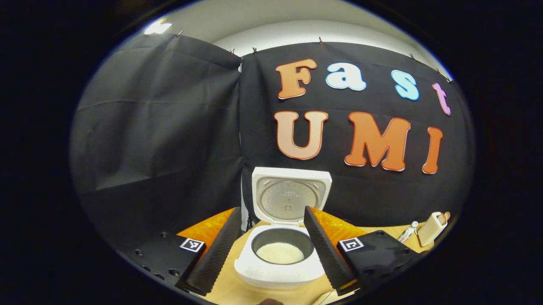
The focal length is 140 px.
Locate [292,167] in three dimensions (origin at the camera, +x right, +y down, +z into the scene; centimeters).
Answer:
(12.6, 9.1, 83.4)

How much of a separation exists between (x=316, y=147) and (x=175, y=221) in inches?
38.07

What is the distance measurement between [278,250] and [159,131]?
788 millimetres

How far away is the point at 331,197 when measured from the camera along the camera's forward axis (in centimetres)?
70.6

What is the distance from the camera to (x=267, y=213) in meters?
0.431

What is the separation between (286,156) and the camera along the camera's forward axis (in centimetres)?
84.8

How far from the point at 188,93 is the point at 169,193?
0.634 meters

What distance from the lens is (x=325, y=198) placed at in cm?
37.1

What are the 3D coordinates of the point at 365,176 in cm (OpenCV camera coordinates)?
(49.7, 13.2, 59.2)

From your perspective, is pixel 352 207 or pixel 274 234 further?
pixel 352 207

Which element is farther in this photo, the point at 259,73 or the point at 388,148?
the point at 259,73

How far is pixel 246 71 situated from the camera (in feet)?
2.880

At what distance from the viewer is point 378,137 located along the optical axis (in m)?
0.528

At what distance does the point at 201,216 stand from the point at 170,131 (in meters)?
0.619

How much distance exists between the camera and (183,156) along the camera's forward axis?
2.036ft

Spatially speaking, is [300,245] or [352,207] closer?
[300,245]

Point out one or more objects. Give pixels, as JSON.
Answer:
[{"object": "tan box", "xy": [432, 228]}, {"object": "small bottle", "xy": [407, 232]}, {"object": "open rice cooker", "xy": [280, 258]}, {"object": "table", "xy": [238, 292]}]

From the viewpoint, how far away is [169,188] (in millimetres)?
542
